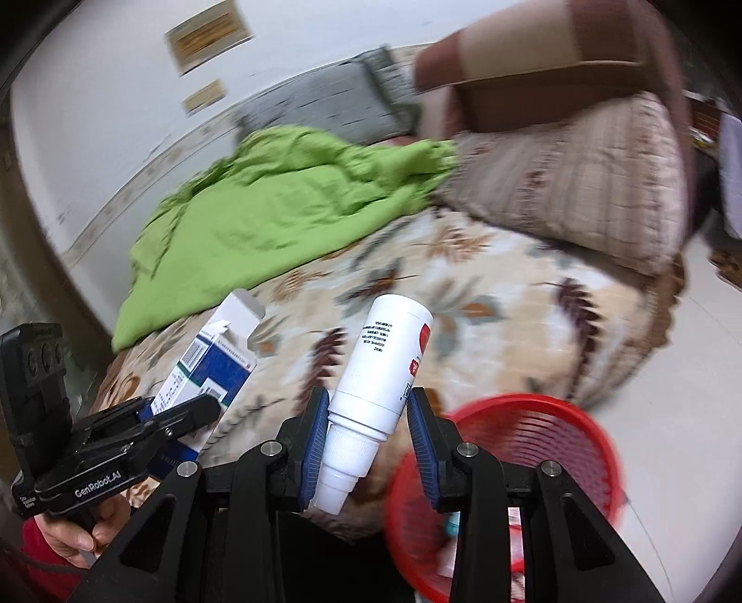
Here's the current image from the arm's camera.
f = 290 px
- Sweeping sideways from the photo's centre, which direction gets you to the striped brown pillow at (570, 185) before you hit the edge, left or right?
- Right.
- To spot the striped brown pillow at (570, 185) near the beginning of an edge-to-edge sweep of the photo, should the sweep begin at the right or left edge?
- Right.
